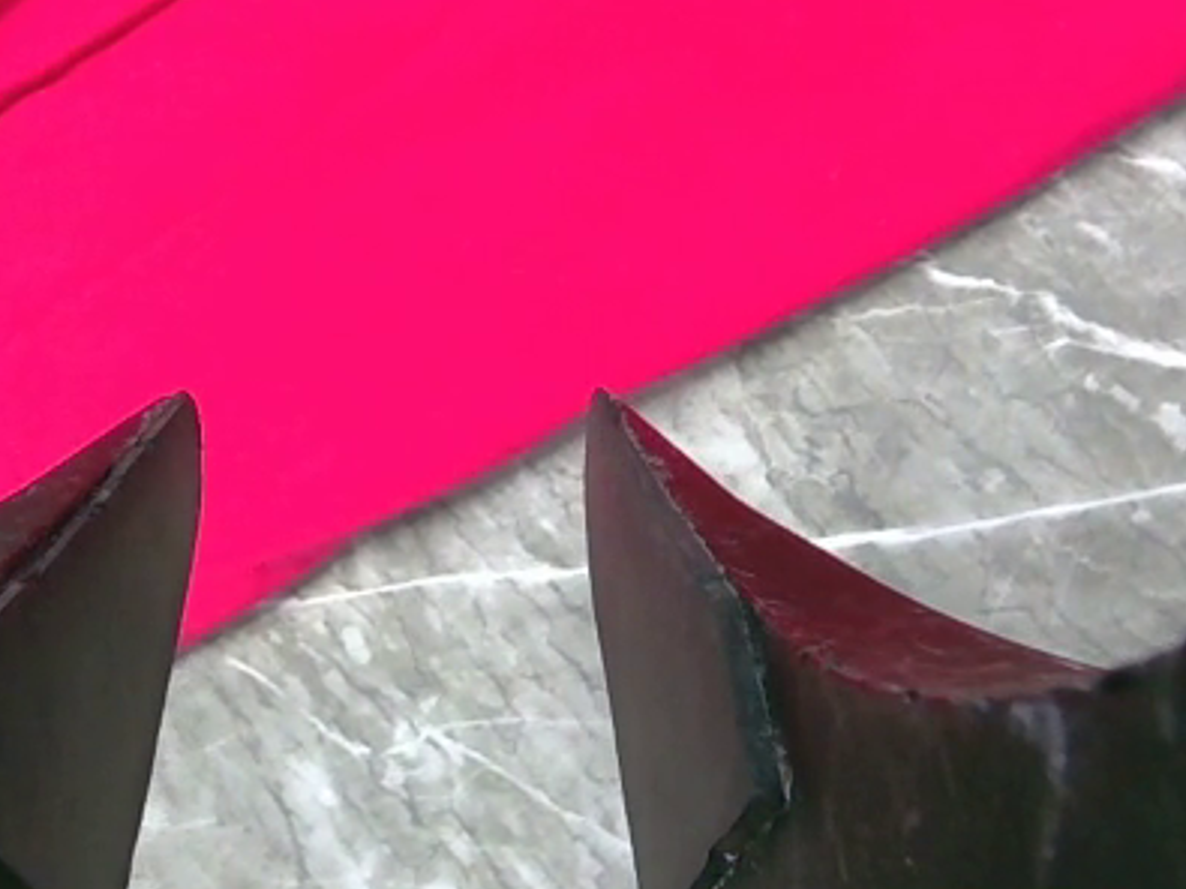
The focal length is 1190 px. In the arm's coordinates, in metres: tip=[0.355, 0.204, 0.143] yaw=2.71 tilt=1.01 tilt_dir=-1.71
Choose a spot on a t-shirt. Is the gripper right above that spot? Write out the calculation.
T-shirt: at (436, 16)
Going straight down, the gripper lands at: (642, 401)
Gap right in the image ≈ -0.050 m
Gap up in the image ≈ 0.092 m
Image right, in the arm's axes = (cos(yaw), sin(yaw)) = (cos(2.71), sin(2.71)) = (-0.908, 0.418)
Image up, in the arm's axes = (-sin(yaw), cos(yaw)) = (-0.418, -0.908)
Move = gap right × image right + gap up × image up = -0.050 × (-0.908, 0.418) + 0.092 × (-0.418, -0.908) = (0.007, -0.104) m
Goal = tip + move = (0.355, 0.204) + (0.007, -0.104) = (0.362, 0.100) m
Length of the move = √(0.007² + (-0.104)²) = 0.104 m
Lined up (within 0.02 m)? 0.104 ≥ 0.02, so no
